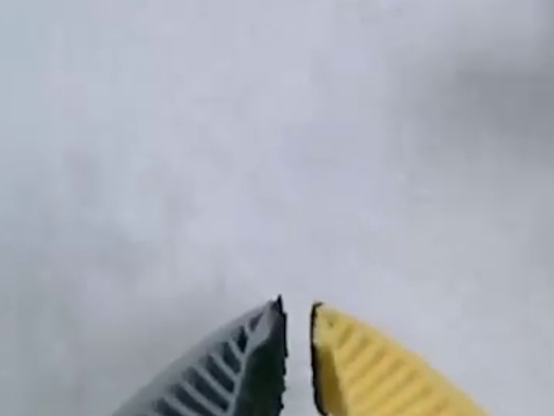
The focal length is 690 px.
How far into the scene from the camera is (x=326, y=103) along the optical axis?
0.669 ft

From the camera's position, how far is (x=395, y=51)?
0.205 meters

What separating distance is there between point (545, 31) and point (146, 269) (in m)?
0.132

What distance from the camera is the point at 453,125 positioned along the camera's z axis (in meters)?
0.190

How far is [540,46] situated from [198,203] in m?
0.108

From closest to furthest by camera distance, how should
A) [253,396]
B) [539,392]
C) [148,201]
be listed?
[253,396] < [539,392] < [148,201]

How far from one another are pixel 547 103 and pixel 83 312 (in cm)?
14.0

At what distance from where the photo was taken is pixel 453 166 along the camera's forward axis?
0.185 m

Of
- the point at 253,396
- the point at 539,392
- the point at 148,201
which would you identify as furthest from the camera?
the point at 148,201

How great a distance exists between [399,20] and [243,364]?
133mm

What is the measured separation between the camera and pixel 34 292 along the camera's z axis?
20.3cm

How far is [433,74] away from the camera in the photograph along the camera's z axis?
0.649 ft

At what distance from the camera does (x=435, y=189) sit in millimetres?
184

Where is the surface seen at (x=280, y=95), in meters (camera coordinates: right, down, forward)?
(0.001, -0.034, 0.209)

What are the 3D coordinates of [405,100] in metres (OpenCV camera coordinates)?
(0.037, -0.031, 0.197)

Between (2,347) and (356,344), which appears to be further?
(2,347)

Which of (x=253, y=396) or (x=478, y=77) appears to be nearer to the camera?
(x=253, y=396)

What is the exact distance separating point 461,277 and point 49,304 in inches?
4.47

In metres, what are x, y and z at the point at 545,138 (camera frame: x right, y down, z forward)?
(0.072, -0.018, 0.180)

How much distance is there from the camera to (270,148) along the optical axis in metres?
0.203

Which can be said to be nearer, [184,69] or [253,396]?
[253,396]

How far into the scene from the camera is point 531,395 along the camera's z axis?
15.8 centimetres

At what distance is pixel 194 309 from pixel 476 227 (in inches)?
3.09
